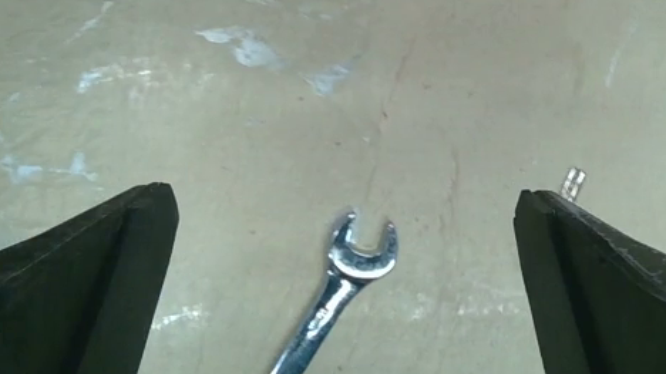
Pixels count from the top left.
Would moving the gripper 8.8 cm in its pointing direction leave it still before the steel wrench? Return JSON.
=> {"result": false}
